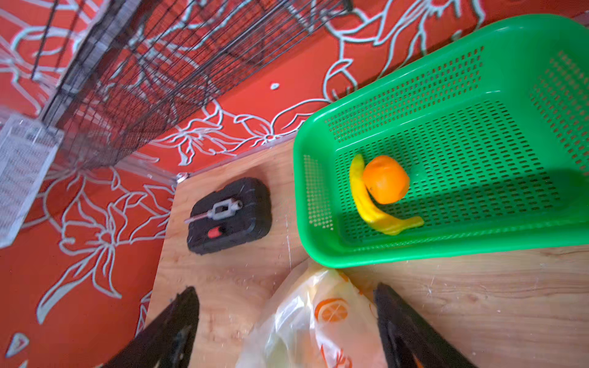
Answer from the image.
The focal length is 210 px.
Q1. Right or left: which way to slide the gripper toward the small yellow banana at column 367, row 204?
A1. Right.

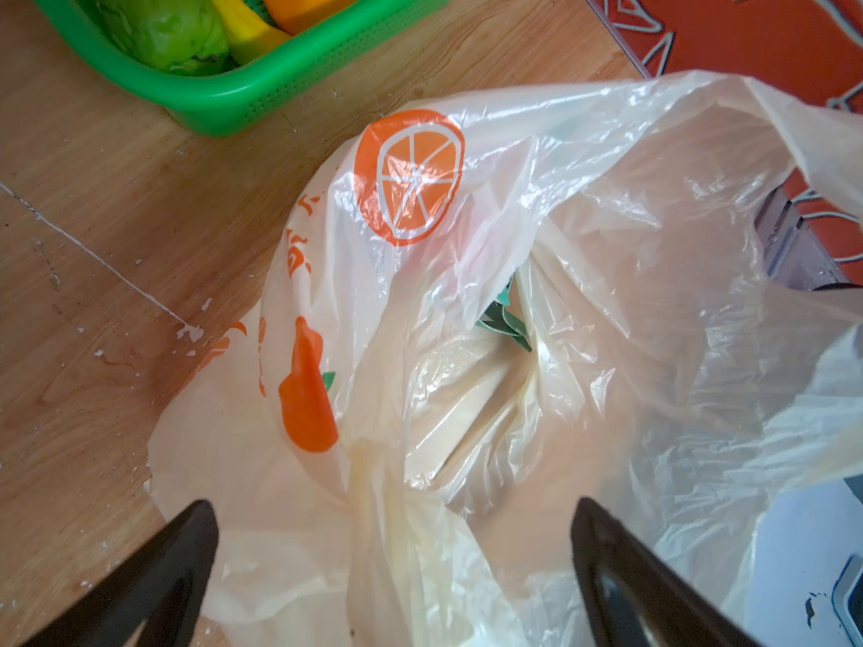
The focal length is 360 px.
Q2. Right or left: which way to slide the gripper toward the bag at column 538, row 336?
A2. Right.

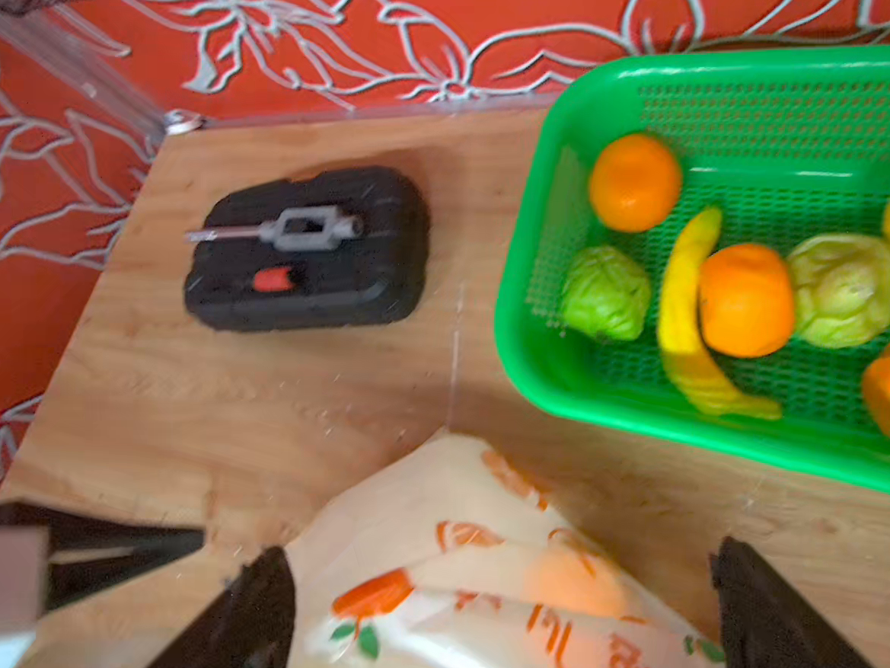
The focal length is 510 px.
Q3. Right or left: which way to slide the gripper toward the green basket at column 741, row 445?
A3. Right.

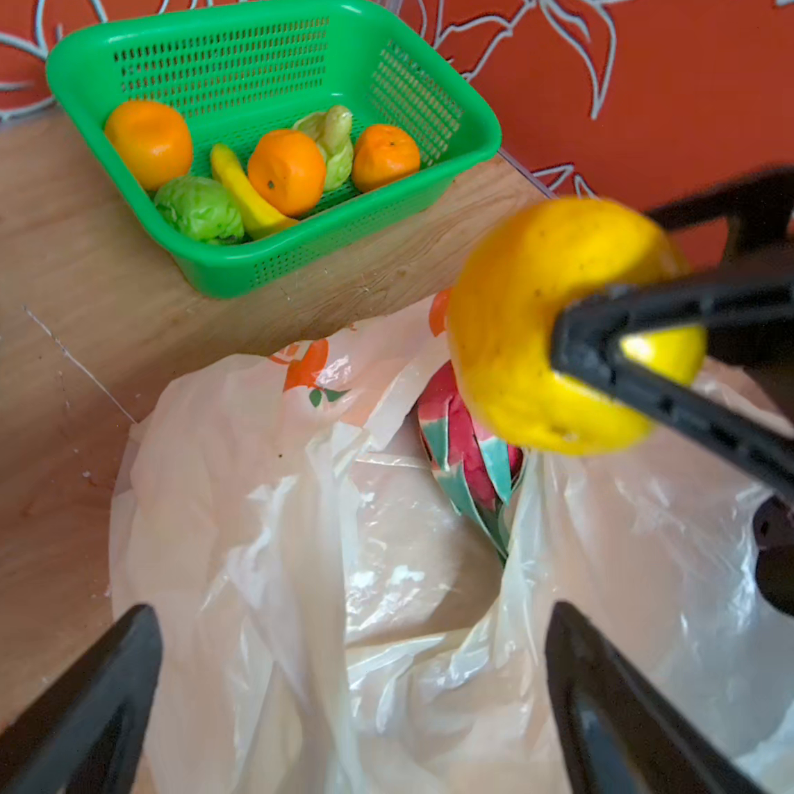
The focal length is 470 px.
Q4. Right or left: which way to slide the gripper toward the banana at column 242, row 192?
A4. Left.

